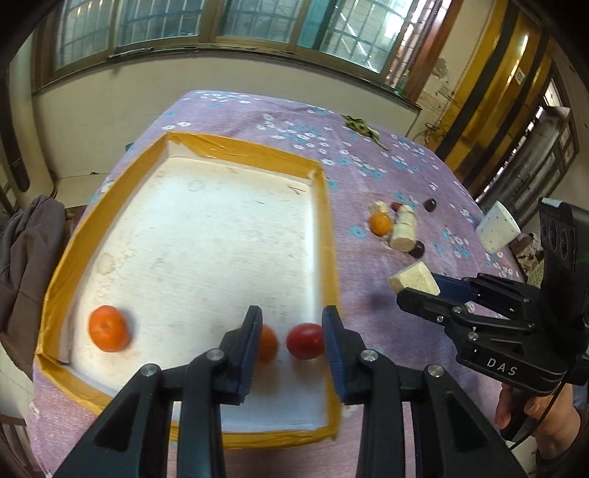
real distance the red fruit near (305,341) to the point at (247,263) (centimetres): 9.6
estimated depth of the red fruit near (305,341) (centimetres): 15.5
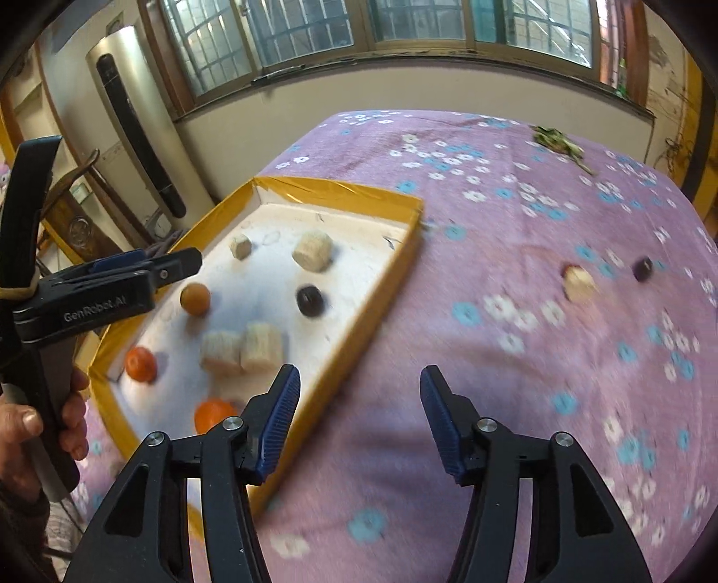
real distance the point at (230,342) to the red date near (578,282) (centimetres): 27.2
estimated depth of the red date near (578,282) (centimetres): 16.6
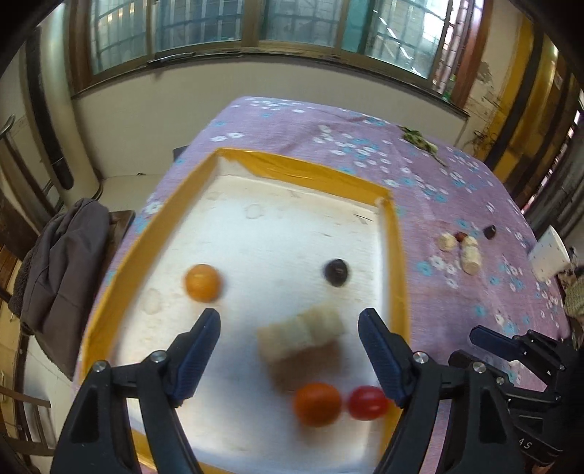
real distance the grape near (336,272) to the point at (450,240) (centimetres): 18.2
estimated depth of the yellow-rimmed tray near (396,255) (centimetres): 20.4
